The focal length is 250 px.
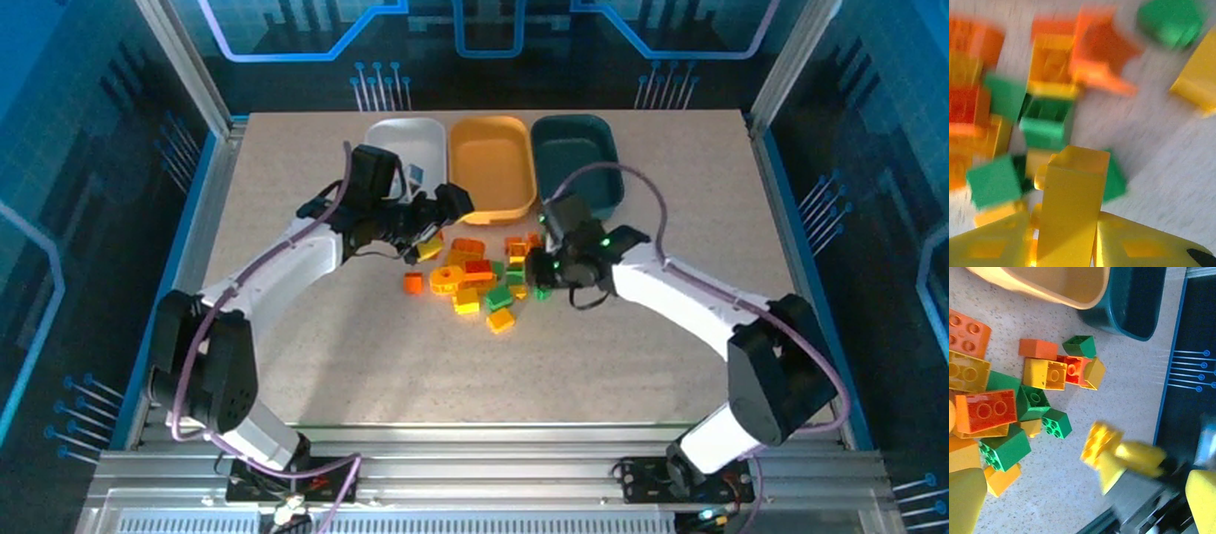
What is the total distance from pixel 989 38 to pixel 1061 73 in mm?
84

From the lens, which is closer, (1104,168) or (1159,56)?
(1104,168)

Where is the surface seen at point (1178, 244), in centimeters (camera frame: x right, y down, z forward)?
(2.6, 3.0, 6.8)

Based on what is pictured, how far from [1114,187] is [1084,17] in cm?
10.1

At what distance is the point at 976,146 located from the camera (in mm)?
182

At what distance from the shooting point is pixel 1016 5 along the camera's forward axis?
0.203 meters

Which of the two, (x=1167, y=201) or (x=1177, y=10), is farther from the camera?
(x=1167, y=201)

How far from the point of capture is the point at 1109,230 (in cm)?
7.5

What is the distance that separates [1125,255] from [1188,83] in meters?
0.119

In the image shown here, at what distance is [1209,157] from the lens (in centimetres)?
17.8

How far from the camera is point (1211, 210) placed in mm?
177

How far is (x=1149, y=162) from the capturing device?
7.25 inches

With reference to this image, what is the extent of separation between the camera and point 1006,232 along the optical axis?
7.1 centimetres

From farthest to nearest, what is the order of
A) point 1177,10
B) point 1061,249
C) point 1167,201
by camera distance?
point 1167,201, point 1177,10, point 1061,249

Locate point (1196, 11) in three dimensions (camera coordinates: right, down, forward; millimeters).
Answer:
(67, -72, 151)

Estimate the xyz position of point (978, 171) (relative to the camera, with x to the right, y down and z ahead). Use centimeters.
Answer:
(-7.6, 2.8, 17.2)

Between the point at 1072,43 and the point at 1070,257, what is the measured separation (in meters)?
0.122

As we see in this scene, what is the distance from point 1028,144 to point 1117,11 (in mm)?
123

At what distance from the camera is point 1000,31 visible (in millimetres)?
200

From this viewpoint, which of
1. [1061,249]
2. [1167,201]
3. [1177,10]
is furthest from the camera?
[1167,201]

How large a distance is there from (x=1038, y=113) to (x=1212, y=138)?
12.3 cm

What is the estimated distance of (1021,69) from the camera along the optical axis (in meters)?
0.201
